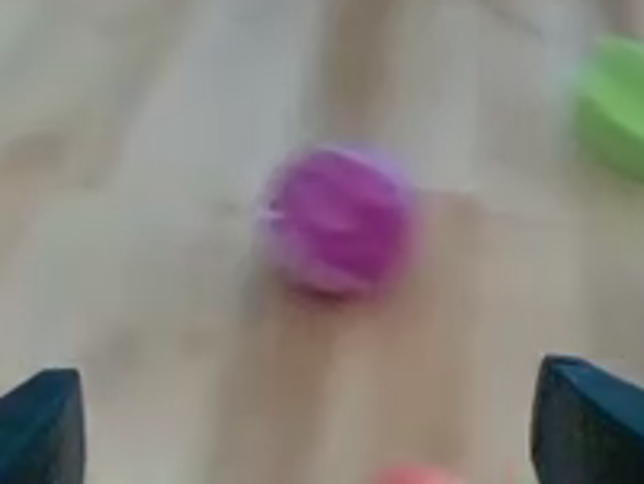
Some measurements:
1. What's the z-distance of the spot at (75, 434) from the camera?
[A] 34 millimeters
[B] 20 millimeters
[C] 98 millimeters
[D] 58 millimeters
C
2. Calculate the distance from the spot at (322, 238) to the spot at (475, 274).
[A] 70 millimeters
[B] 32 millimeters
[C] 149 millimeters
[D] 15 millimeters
A
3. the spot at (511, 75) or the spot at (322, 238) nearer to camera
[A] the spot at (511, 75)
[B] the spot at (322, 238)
B
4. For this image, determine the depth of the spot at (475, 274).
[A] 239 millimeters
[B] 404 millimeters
B
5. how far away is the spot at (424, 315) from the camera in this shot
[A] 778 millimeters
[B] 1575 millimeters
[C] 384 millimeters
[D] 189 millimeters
C
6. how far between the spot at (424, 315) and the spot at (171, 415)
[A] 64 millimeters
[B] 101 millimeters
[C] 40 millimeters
B
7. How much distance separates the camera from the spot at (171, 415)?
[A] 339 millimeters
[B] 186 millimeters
A
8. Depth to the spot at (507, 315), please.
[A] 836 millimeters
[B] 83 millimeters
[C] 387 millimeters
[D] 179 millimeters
C
